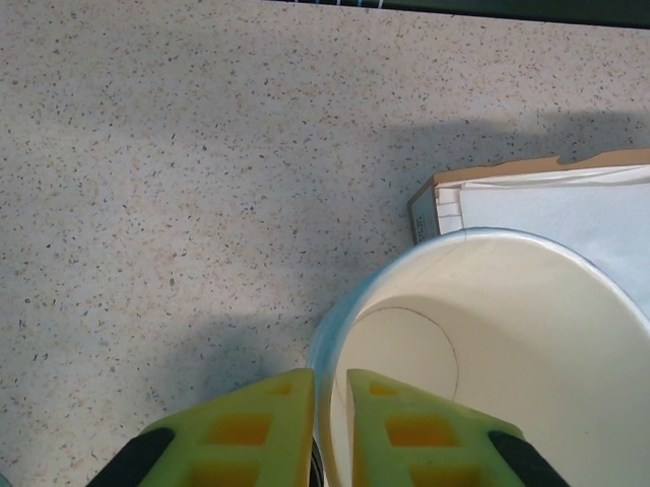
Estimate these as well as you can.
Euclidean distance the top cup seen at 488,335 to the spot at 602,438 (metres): 0.05
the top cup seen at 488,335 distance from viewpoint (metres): 0.15
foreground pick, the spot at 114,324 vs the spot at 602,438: spot at 602,438
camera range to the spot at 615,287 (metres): 0.10
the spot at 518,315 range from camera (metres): 0.13
